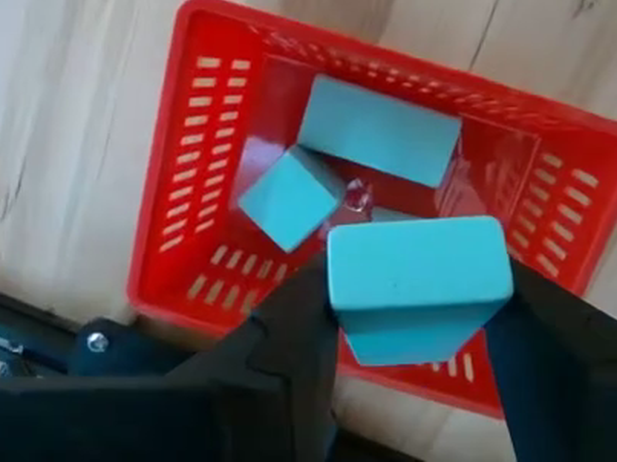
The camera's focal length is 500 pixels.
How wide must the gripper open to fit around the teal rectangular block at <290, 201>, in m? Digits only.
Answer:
0.035
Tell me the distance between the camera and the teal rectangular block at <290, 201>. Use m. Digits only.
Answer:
0.193
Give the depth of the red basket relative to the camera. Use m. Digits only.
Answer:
0.204
